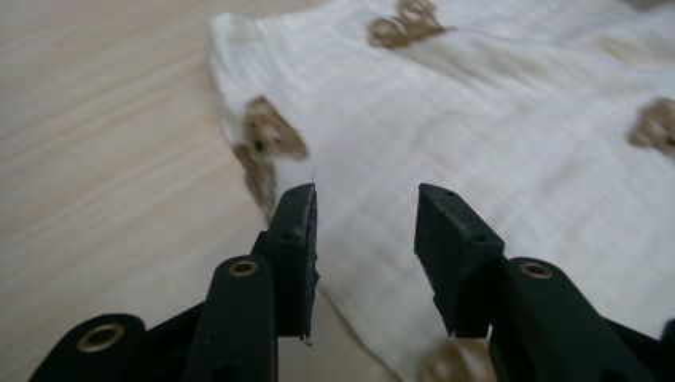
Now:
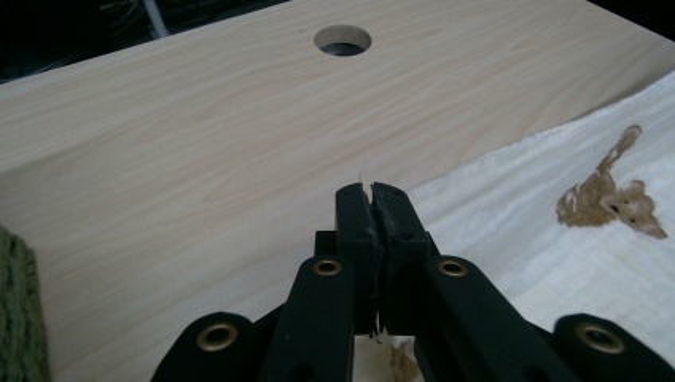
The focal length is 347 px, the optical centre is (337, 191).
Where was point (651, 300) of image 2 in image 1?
[473, 89]
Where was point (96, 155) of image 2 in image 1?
out of view
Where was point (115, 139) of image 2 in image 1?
out of view
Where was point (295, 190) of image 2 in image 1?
[151, 32]
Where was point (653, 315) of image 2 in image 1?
[472, 100]
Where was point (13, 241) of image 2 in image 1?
out of view
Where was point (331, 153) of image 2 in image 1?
[190, 0]
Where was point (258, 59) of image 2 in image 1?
out of view
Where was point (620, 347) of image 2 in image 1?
on the gripper
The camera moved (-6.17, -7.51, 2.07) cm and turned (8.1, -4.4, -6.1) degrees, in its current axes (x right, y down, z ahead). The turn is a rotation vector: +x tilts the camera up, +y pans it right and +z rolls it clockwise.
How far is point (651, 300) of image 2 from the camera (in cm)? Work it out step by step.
Same point in image 1: (473, 89)
Lens distortion: small
Without the rotation = (473, 89) rotated by (-8.1, 4.4, 6.1) degrees = (508, 154)
Disparity in y = 154 − 300 = -146 px
Pixels from centre = 154 − 191 = -37 px
Depth = (focal length × move down − pixels from centre × move ahead) ÷ disparity = (347 × (-7.51) − (-37) × 2.07) ÷ (-146) = (-2605.97 − (-76.59)) ÷ (-146) = -2529.38 ÷ (-146) = 17.3 cm
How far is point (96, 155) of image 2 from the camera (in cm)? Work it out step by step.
Same point in image 1: out of view, so can't triangulate
Depth ≈ 22.0 cm
